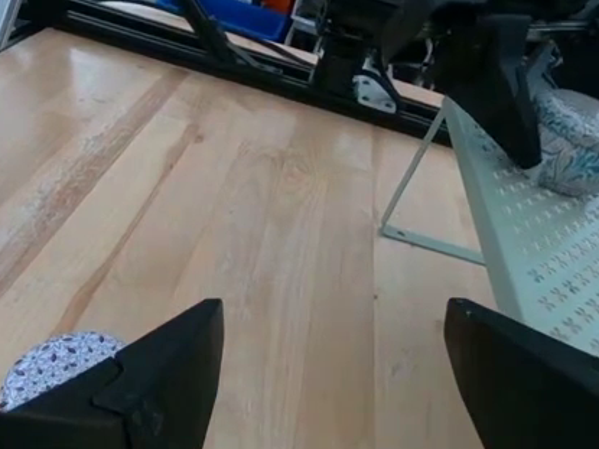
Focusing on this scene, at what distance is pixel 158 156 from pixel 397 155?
27.3cm

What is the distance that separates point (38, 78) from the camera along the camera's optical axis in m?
0.47

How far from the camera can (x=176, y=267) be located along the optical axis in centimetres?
32.7

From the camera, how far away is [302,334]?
1.022ft

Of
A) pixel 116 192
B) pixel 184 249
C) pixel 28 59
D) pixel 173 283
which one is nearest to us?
pixel 173 283

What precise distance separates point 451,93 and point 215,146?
25.4cm

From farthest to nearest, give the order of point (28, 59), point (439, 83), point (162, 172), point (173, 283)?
1. point (28, 59)
2. point (162, 172)
3. point (173, 283)
4. point (439, 83)

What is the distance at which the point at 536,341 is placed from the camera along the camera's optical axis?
8.1cm

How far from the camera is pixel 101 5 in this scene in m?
0.60

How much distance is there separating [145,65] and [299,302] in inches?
15.01

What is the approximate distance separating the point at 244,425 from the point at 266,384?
0.03 metres

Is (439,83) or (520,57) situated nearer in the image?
(520,57)

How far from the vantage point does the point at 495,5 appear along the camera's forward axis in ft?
0.77

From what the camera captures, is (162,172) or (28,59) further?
(28,59)

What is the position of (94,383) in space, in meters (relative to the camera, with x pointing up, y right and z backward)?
(-0.023, -0.029, -0.065)

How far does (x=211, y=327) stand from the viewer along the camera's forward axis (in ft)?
0.30

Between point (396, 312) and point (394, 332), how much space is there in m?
0.02

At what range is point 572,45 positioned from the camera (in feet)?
0.98

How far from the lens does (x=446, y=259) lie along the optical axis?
41.9cm

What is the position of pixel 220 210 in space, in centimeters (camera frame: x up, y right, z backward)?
(1.2, -6.6, -38.7)

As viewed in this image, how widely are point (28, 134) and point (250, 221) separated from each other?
8.19 inches

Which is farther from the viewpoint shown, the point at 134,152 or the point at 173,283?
the point at 134,152

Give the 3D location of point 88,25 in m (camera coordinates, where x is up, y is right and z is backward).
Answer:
(0.242, -0.257, -0.564)
